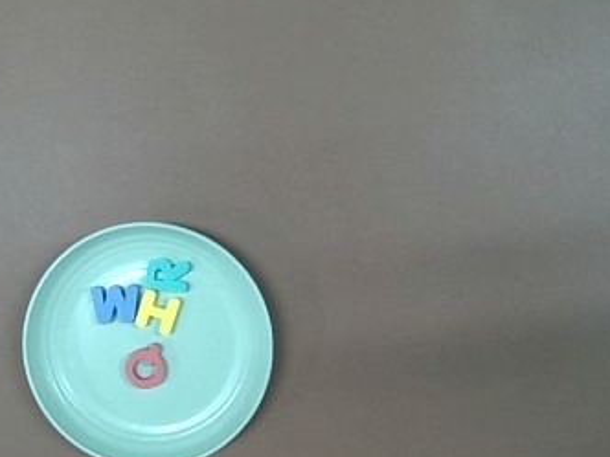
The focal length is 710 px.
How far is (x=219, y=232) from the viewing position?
0.58 m

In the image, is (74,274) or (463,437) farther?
(463,437)

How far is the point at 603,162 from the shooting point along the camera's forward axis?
606 mm

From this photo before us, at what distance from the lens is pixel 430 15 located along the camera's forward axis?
59.0 centimetres

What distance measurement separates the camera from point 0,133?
0.56 m

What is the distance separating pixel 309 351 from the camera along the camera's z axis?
0.59 metres

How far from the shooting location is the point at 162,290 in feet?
1.86

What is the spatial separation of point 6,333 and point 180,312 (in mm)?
149

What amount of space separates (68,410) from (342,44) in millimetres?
370

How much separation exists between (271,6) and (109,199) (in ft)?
0.66

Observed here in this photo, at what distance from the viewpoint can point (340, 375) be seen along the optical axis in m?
0.59

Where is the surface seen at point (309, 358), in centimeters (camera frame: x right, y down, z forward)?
(0.3, 10.8, 58.9)

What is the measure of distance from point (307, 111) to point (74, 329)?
0.856ft

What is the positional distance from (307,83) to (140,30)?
0.14 m

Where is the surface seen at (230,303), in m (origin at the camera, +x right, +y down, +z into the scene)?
(-0.061, 0.062, 0.576)

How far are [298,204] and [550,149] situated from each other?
0.671 ft

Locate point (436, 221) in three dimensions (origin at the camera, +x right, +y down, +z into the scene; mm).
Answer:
(104, -5, 595)

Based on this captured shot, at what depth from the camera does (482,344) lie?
0.60 meters

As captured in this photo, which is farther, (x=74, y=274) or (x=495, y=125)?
(x=495, y=125)

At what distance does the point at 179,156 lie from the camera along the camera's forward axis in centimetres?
57.5
